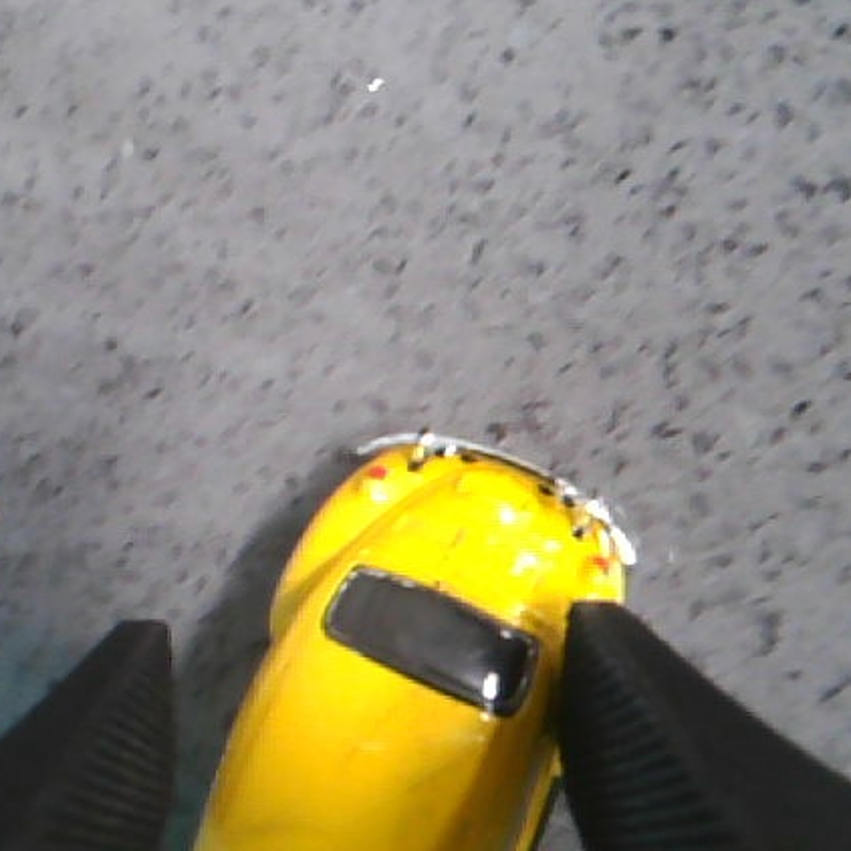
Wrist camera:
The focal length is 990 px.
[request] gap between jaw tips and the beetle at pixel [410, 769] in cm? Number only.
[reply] 1.1
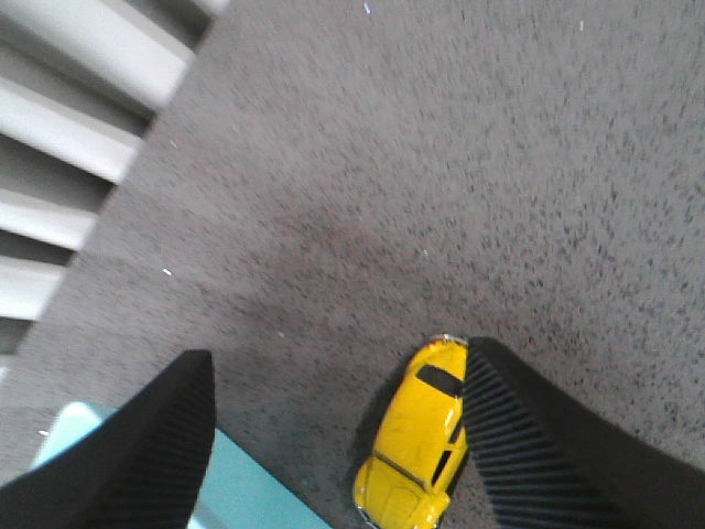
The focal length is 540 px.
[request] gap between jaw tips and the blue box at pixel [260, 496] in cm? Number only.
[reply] 23.5
